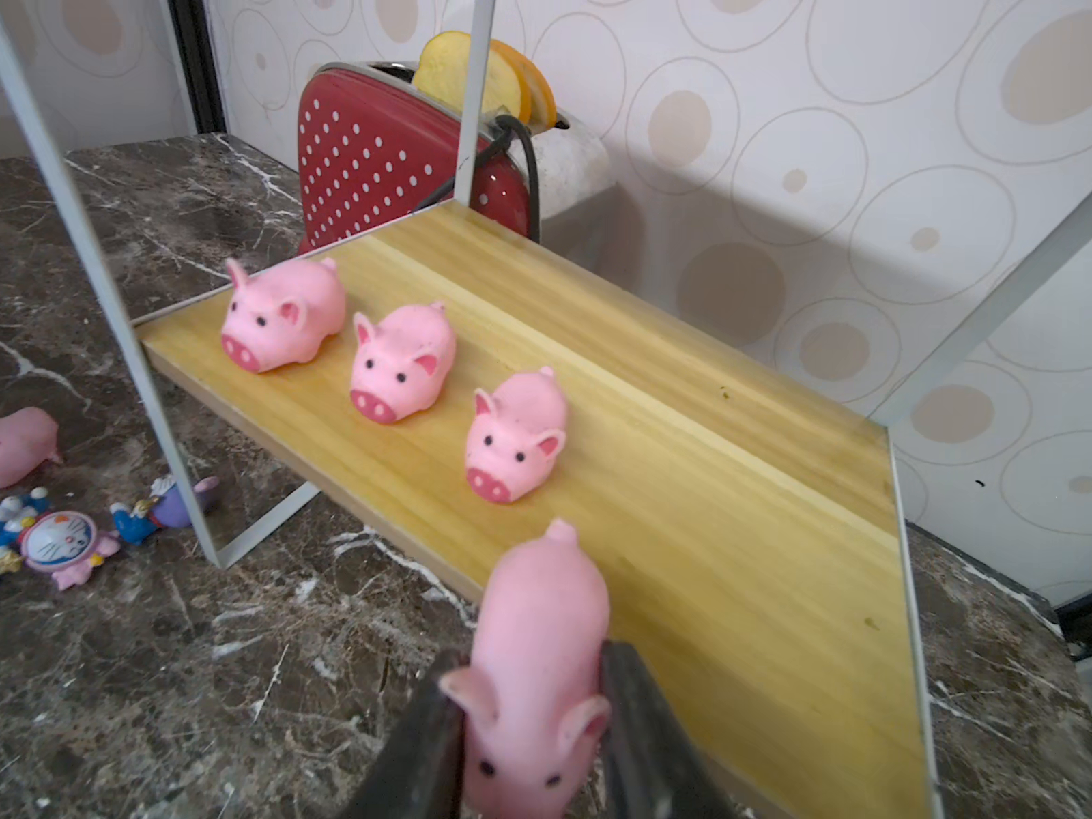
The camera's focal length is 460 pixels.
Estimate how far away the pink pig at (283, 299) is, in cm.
16.2
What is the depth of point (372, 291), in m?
0.22
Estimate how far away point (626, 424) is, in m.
0.20
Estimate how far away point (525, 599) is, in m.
0.09
